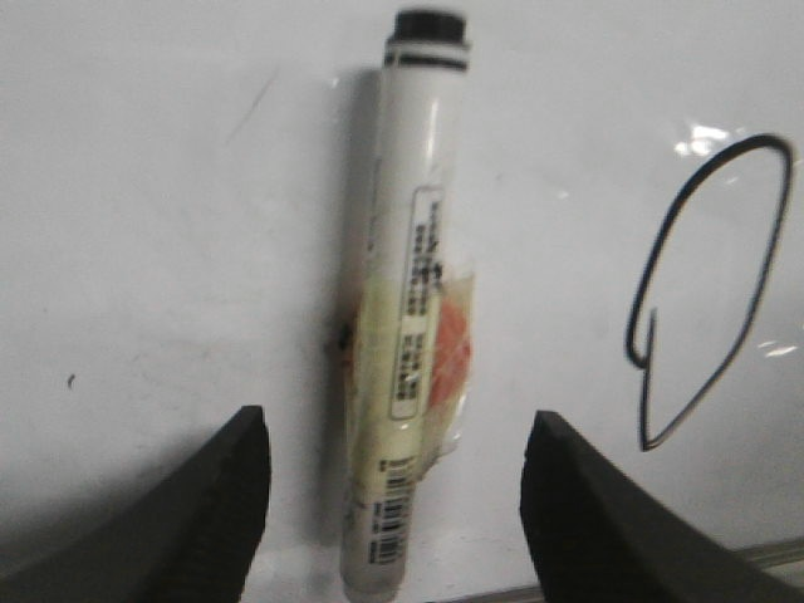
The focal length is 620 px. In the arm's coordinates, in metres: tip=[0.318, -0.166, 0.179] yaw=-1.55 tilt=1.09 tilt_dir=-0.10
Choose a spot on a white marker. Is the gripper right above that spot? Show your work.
White marker: at (408, 327)
Where the gripper would land: (390, 468)
Gap right in the picture: about -0.004 m
Gap up in the picture: about 0.014 m
Picture right, in the arm's axes = (cos(yaw), sin(yaw)) = (cos(-1.55), sin(-1.55)) = (0.021, -1.000)
Picture up, in the arm's axes = (-sin(yaw), cos(yaw)) = (1.000, 0.021)
Move = gap right * picture right + gap up * picture up = -0.004 * (0.021, -1.000) + 0.014 * (1.000, 0.021) = (0.014, 0.004) m
Target = tip + move = (0.318, -0.166) + (0.014, 0.004) = (0.332, -0.162) m
Length of the move = sqrt(0.014^2 + 0.004^2) = 0.015 m
Lined up (within 0.02 m)? 0.015 < 0.02, so yes
